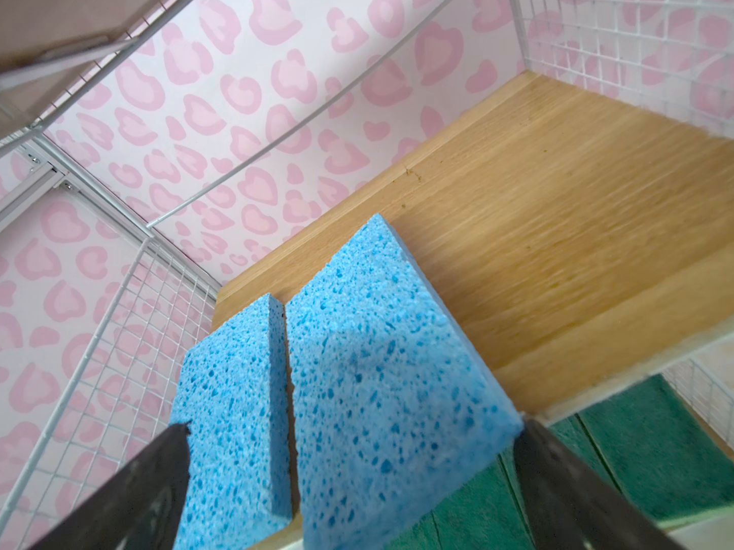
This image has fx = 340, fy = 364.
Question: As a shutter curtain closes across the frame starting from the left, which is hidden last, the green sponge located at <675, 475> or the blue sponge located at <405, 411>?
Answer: the green sponge

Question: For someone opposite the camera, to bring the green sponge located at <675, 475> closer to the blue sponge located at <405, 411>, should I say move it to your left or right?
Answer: right

